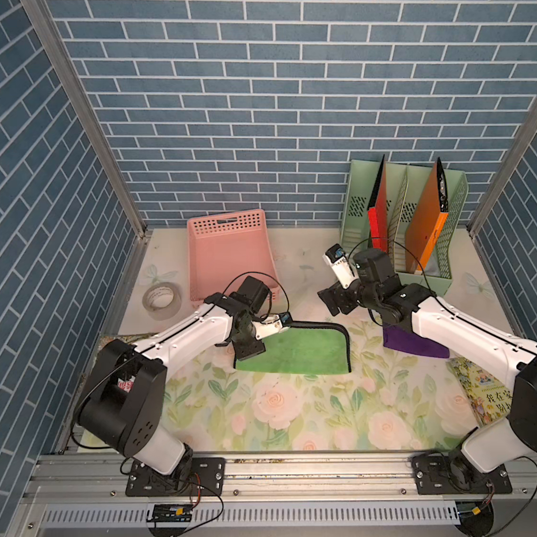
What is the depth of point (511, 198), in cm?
107.6
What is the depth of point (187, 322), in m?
0.564
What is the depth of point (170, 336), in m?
0.521
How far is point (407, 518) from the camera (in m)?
0.710
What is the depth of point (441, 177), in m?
0.922
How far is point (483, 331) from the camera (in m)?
0.517
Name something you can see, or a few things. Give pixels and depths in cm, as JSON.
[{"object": "aluminium base rail", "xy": [325, 494], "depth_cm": 73.6}, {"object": "clear packing tape roll", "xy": [162, 300], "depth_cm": 102.8}]
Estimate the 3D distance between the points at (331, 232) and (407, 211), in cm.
26.2
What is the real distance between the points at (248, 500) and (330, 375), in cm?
32.3
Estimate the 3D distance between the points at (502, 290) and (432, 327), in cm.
71.4
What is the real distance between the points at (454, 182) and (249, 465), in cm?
92.2
